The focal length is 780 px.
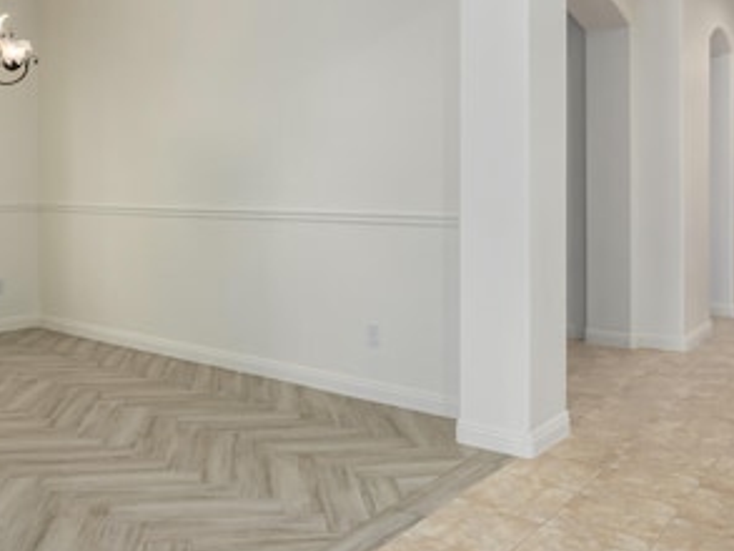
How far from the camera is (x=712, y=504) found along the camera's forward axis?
3.05m

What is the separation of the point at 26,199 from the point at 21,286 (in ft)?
2.33

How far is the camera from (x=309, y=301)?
465 centimetres

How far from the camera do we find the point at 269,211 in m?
4.76

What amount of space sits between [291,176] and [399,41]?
1065 millimetres

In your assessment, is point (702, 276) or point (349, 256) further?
point (702, 276)

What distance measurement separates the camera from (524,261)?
3.38 meters

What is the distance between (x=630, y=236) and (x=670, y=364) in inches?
36.3

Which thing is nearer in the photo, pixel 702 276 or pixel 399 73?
pixel 399 73

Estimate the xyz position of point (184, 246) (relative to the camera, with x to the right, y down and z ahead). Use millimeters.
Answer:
(-1250, -209, 5293)

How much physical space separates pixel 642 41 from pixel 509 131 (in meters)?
2.67

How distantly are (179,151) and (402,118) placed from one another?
182cm

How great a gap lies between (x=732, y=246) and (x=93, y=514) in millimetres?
5729

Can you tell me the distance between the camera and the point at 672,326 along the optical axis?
5.55 metres

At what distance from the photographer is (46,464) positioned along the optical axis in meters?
3.46

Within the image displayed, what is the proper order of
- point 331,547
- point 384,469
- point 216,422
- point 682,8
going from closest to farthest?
point 331,547, point 384,469, point 216,422, point 682,8

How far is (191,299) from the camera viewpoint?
17.3ft

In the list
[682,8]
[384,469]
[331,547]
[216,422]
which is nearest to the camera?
[331,547]

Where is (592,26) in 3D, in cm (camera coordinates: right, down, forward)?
(160, -178, 544)

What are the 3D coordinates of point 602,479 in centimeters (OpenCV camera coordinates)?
(93, 79, 327)

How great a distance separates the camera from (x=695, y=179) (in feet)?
18.7

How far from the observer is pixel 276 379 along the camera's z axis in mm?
4816

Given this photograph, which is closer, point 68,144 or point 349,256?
point 349,256
